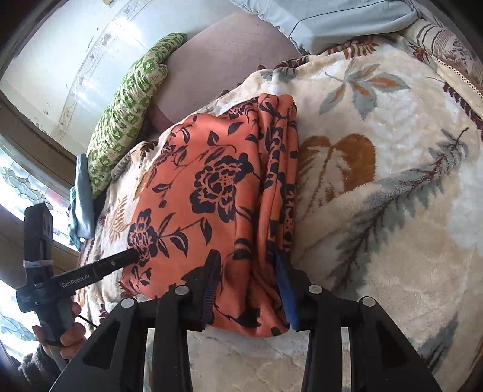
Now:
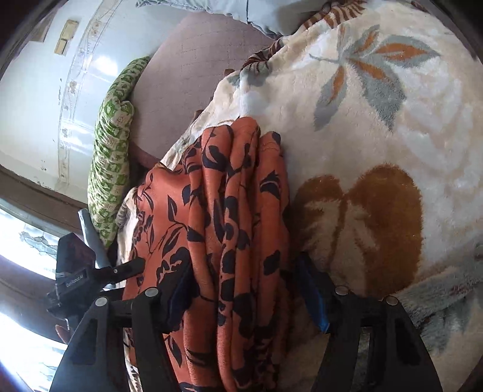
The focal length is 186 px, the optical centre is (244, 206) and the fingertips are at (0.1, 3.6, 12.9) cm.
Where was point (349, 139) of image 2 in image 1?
[338, 121]
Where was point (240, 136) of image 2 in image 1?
[284, 103]
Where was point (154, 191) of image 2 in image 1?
[195, 128]
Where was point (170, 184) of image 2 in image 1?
[215, 124]
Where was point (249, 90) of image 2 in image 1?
[278, 84]
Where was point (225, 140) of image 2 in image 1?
[275, 102]
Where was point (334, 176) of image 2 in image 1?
[326, 136]
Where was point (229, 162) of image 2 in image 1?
[278, 113]
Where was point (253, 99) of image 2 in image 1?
[281, 90]
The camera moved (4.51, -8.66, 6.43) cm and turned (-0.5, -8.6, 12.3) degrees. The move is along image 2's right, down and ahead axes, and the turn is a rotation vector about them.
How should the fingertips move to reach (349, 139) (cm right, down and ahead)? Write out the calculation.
Match in image 1: (338, 121)
Lens distortion: too large to triangulate
Estimated depth ≈ 11.1 cm
Right of the camera ≈ 7.4 cm
Down from the camera ≈ -4.8 cm
From the fingertips = (right, down, depth) - fingertips = (7.4, -4.8, 11.1) - (0.1, 3.6, 12.9) = (7.3, -8.4, -1.8) cm
Between the fingers? no
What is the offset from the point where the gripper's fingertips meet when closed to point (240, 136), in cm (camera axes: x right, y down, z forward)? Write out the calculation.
Match in image 1: (284, 103)
Lens distortion: too large to triangulate
Estimated depth ≈ 12.0 cm
Right of the camera ≈ -0.3 cm
Down from the camera ≈ -4.7 cm
From the fingertips = (right, down, depth) - fingertips = (-0.3, -4.7, 12.0) - (0.1, 3.6, 12.9) = (-0.4, -8.3, -0.9) cm
Between the fingers? no
